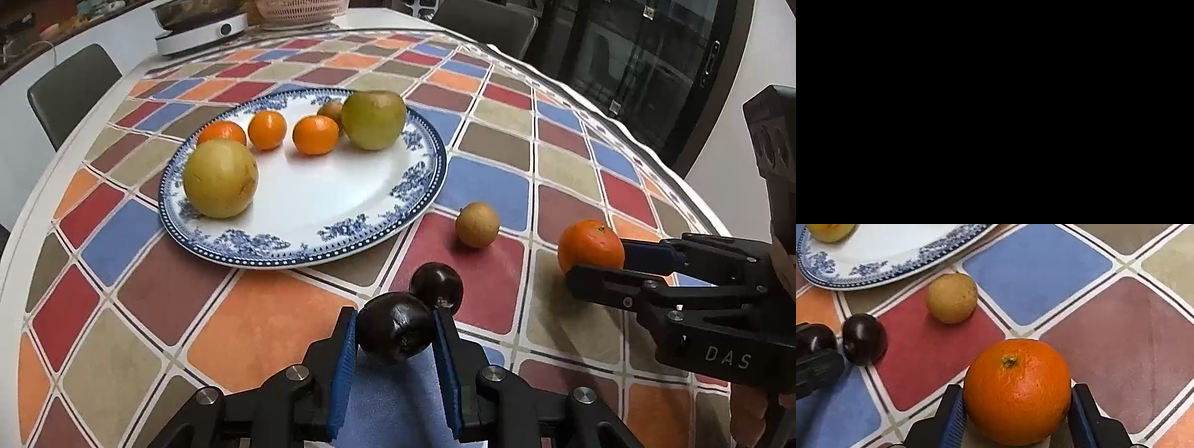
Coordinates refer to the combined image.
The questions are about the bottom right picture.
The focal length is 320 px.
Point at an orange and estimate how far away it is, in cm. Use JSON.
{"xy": [1017, 391], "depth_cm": 10.1}
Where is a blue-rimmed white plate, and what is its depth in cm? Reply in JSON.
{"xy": [888, 256], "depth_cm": 20.6}
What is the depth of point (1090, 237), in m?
0.196
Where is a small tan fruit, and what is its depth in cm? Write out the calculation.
Pixel: (951, 298)
Edge pixels: (952, 272), (952, 325)
Span in the image = 325 − 272 = 53 px
Physical span ≈ 2.7 cm
Distance = focal length × physical span ÷ span in the image = 320 × 2.7 ÷ 53 = 16.3 cm
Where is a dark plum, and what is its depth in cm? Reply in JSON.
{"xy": [811, 340], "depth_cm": 14.1}
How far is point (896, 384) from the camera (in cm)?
15.3
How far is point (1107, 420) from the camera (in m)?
0.090
